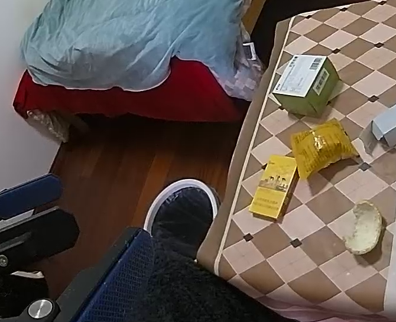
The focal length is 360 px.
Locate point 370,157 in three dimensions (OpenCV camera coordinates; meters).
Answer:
(0.243, -0.003, 0.478)

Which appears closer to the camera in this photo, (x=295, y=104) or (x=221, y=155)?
(x=295, y=104)

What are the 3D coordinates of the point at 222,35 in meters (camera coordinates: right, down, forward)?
(0.054, -0.310, 0.870)

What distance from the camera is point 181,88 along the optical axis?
3.872 ft

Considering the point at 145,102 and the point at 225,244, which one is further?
the point at 145,102

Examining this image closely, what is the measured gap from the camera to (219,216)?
619 mm

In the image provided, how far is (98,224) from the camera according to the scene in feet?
5.375

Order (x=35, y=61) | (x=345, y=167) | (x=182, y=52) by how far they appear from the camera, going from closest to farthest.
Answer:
1. (x=345, y=167)
2. (x=182, y=52)
3. (x=35, y=61)

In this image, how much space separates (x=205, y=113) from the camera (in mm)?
1272

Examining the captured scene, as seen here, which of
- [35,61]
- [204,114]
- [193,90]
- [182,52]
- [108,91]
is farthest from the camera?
[35,61]

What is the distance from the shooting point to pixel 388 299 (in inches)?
14.82

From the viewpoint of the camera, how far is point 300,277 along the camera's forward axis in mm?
469

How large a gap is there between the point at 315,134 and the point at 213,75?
2.072 ft

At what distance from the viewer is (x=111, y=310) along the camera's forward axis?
10.1 centimetres

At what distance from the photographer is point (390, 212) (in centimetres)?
42.5

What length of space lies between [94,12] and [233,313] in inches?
52.64

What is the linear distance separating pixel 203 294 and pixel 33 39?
5.891ft

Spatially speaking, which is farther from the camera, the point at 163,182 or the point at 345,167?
the point at 163,182

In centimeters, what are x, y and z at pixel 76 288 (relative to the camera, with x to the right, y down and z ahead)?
(-3.7, 3.6, 9.7)

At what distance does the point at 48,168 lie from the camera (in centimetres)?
212.8

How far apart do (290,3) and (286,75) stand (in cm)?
114.1

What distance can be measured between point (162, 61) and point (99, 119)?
3.984ft

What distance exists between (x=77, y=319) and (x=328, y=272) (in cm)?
42.5
